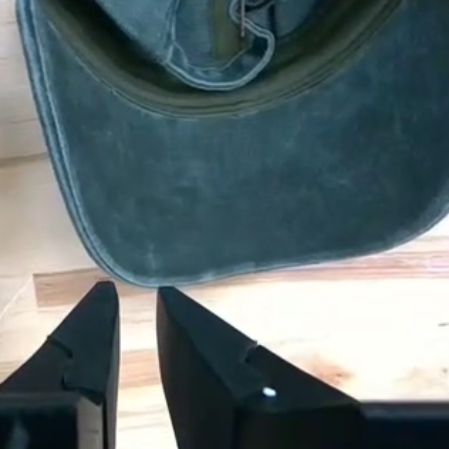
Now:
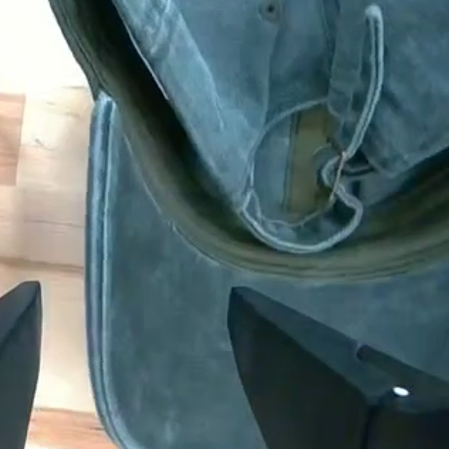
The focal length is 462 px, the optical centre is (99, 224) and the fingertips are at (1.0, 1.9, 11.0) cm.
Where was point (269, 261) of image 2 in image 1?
[207, 104]
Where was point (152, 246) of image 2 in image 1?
[97, 109]
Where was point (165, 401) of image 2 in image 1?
[141, 235]
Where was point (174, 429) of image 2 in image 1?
[156, 258]
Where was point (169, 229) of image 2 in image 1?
[110, 93]
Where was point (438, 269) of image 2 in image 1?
[345, 71]
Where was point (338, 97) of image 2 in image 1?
out of view
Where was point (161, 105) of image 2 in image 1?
out of view
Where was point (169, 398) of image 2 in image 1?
[145, 232]
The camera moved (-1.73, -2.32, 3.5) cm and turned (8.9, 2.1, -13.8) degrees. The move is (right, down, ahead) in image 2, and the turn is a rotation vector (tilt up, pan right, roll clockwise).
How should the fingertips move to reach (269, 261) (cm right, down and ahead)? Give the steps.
In image 1: (207, 104)
Lens distortion: small
Corrected for the turn = (207, 104) rotated by (-8.9, -2.1, 13.8) degrees = (203, 204)
Parallax in x = 203 - 269 = -66 px
Pixels from centre = 203 - 99 = 104 px
Depth = (focal length * move right - pixels from centre * move ahead) / parallax = (462 * (-1.73) - 104 * 3.5) / (-66) = (-799.26 - 364) / (-66) = -1163.26 / (-66) = 17.6 cm
Right of the camera = (x - centre x) * depth / focal length = (269 - 99) * 17.6 / 462 = 6.5 cm
Down from the camera = (y - centre y) * depth / focal length = (261 - 224) * 17.6 / 462 = 1.4 cm
From the fingertips = (right, down, depth) - fingertips = (6.5, 1.4, 17.6) - (1.0, 1.9, 11.0) = (5.5, -0.5, 6.6) cm
Would closing now pinch that exact spot? no
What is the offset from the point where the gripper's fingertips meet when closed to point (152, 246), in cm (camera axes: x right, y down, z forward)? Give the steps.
In image 1: (97, 109)
Lens distortion: small
Corrected for the turn = (97, 109) rotated by (-8.9, -2.1, 13.8) degrees = (99, 183)
Parallax in y = 183 - 246 = -63 px
Pixels from centre = 183 - 224 = -41 px
Depth = (focal length * move down - pixels from centre * move ahead) / parallax = (462 * (-2.32) - (-41) * 3.5) / (-63) = (-1071.84 - (-143.5)) / (-63) = -928.34 / (-63) = 14.7 cm
Right of the camera = (x - centre x) * depth / focal length = (152 - 99) * 14.7 / 462 = 1.7 cm
Down from the camera = (y - centre y) * depth / focal length = (246 - 224) * 14.7 / 462 = 0.7 cm
From the fingertips = (right, down, depth) - fingertips = (1.7, 0.7, 14.7) - (1.0, 1.9, 11.0) = (0.7, -1.2, 3.7) cm
Would closing now pinch that exact spot? no
